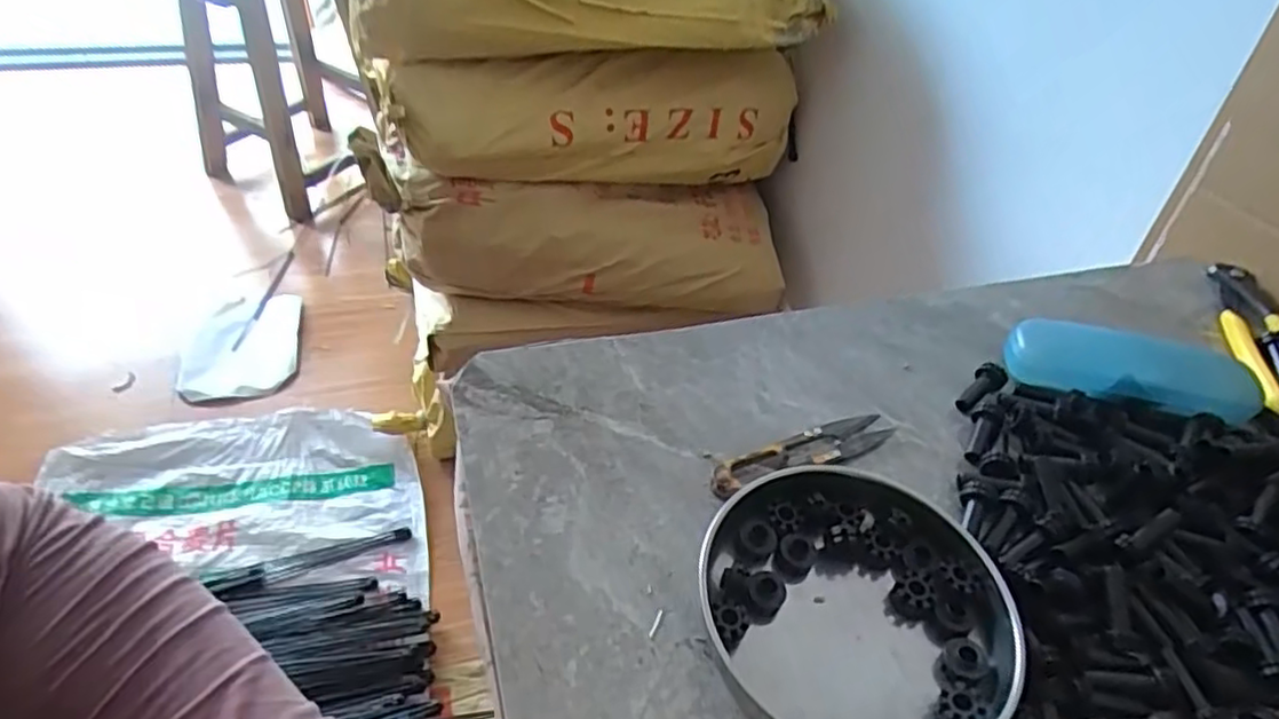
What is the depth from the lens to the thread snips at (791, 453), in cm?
40.9
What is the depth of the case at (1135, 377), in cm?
46.1
